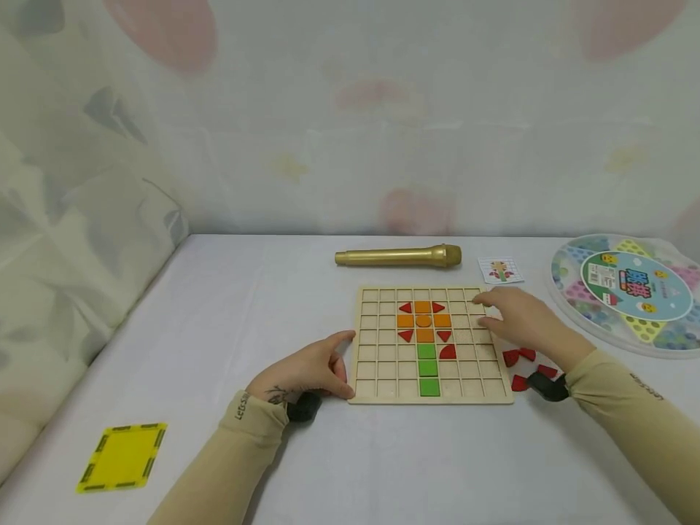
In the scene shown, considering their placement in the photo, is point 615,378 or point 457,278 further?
point 457,278

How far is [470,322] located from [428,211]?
10.63 inches

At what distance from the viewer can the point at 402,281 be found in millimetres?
622

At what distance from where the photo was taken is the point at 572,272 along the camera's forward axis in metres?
0.576

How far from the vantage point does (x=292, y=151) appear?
62.6cm

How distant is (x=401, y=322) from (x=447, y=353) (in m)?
0.091

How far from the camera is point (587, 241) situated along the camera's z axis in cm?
63.3

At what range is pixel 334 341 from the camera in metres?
0.495

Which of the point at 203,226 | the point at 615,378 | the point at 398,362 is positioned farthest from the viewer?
the point at 203,226

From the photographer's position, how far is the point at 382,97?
1.778 feet

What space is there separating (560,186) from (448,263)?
27.2 centimetres

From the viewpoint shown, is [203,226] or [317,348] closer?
[317,348]

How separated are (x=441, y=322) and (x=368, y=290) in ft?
0.476

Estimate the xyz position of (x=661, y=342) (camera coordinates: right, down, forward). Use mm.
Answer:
(465, 134, 460)

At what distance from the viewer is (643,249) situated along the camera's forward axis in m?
0.595

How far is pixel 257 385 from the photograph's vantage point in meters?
0.422

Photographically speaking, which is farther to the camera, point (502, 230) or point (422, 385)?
point (502, 230)

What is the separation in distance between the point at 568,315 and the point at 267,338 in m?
0.488

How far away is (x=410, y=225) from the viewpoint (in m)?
0.720

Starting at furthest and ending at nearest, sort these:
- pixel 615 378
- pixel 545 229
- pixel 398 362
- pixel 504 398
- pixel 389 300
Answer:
pixel 545 229, pixel 389 300, pixel 398 362, pixel 504 398, pixel 615 378

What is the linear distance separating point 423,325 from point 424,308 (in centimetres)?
3.7

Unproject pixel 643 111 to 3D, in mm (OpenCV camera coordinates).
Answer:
(468, -268, 495)

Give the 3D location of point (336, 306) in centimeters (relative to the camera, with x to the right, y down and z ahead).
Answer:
(-2.3, 8.5, 59.4)
